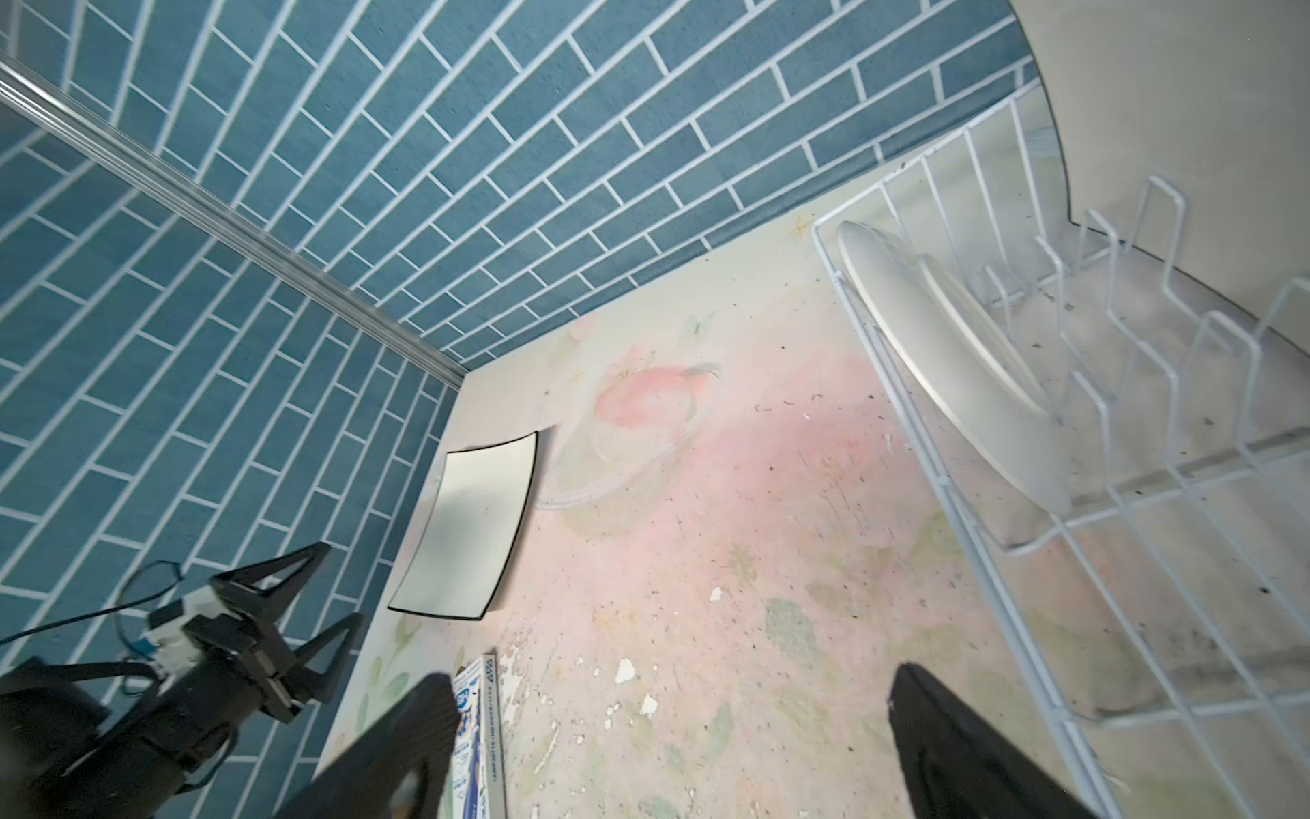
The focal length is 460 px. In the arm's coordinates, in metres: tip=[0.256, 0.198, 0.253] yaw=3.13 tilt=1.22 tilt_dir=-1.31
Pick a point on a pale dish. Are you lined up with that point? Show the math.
Pale dish: pixel (957, 355)
Going straight down, the gripper lands at: (929, 768)
Offset right in the picture ~ 0.085 m
Offset up in the picture ~ 0.129 m
Picture right, in the arm's axes = (cos(yaw), sin(yaw)) = (cos(3.13), sin(3.13)) = (-1.000, 0.012)
Picture up, in the arm's axes = (-sin(yaw), cos(yaw)) = (-0.012, -1.000)
Move = offset right * picture right + offset up * picture up = 0.085 * (-1.000, 0.012) + 0.129 * (-0.012, -1.000) = (-0.087, -0.128) m
Target = tip + move = (0.256, 0.198) + (-0.087, -0.128) = (0.169, 0.070) m
Distance to move = sqrt((-0.087)**2 + (-0.128)**2) = 0.155 m
Lined up (within 0.02 m)? 0.155 >= 0.02, so no
